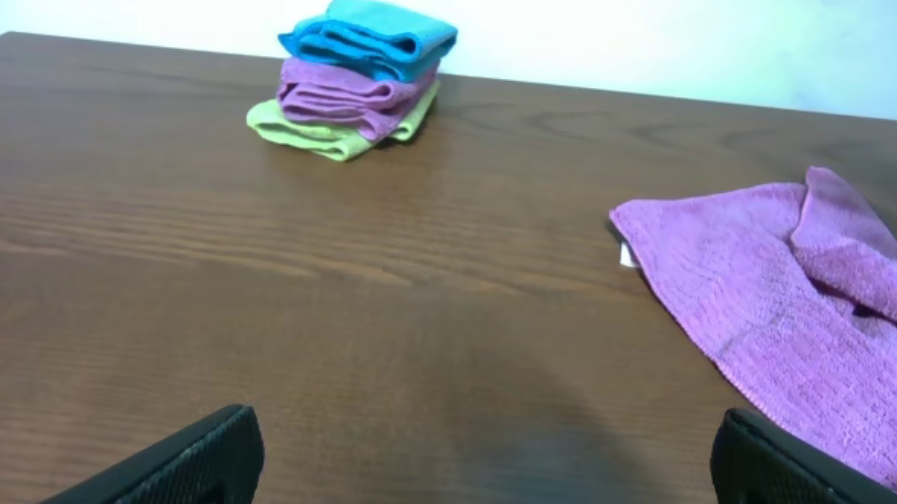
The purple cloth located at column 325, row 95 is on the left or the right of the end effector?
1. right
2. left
2
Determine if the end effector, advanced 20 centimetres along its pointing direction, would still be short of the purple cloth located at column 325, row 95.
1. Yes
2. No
1
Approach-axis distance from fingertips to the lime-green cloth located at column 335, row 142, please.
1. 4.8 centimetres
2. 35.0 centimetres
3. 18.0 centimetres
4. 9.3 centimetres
2
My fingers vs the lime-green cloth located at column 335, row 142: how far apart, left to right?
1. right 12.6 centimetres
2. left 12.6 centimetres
2
